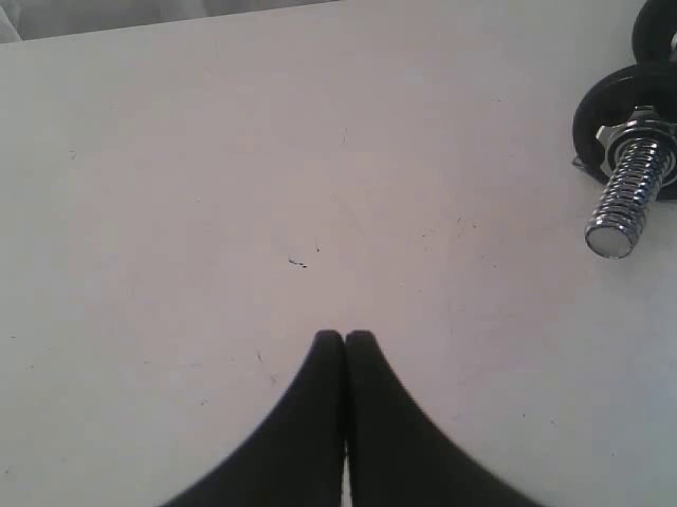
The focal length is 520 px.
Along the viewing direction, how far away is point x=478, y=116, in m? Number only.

0.422

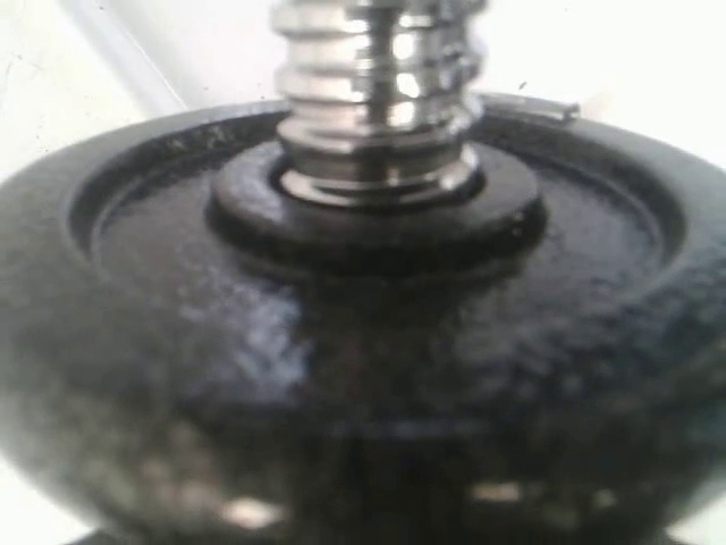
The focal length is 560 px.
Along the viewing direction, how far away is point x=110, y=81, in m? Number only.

0.206

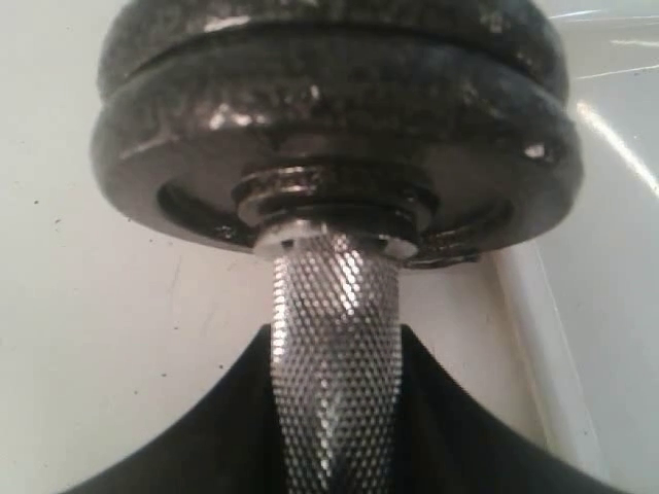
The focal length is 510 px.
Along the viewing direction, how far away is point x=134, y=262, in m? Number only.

0.157

